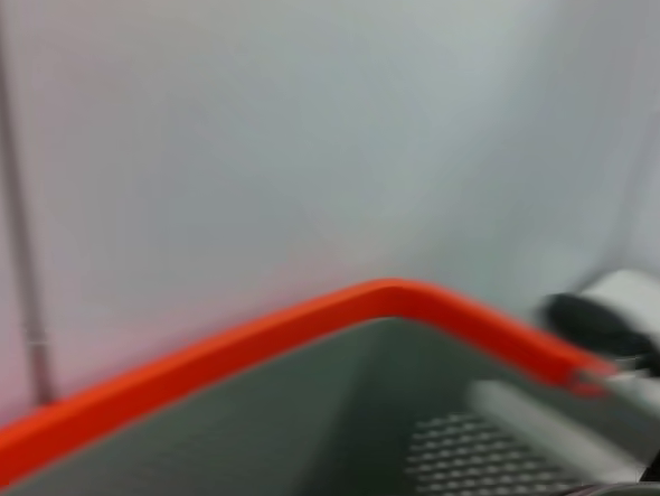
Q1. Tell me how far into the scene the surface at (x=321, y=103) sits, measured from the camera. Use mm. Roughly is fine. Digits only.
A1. 335

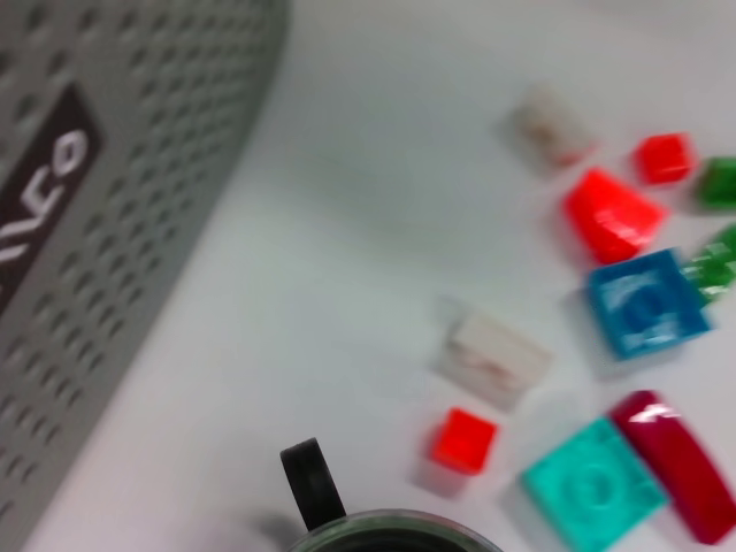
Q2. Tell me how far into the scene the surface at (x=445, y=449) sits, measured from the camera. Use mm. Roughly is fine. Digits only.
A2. 210

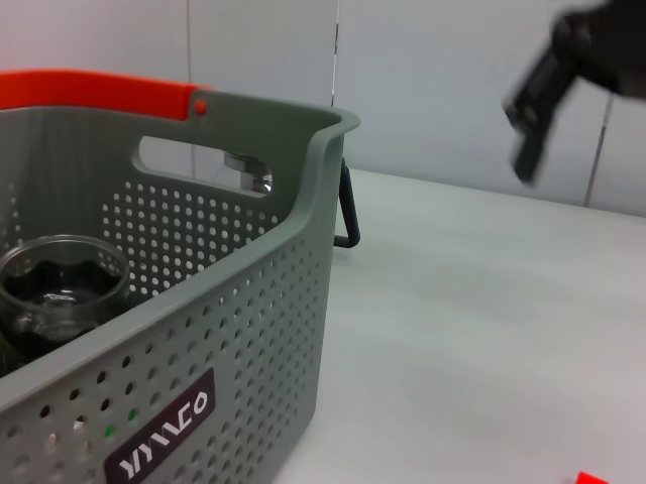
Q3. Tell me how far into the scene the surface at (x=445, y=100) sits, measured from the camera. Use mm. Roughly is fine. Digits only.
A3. 885

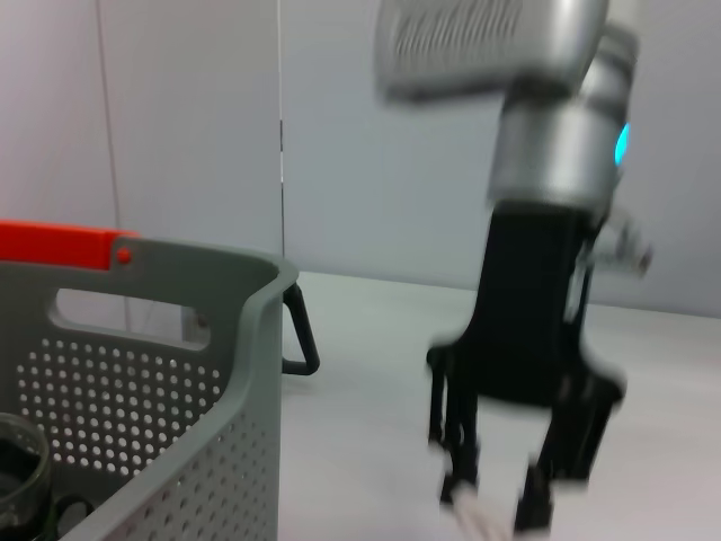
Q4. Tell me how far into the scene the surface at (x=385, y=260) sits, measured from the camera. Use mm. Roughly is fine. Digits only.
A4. 954

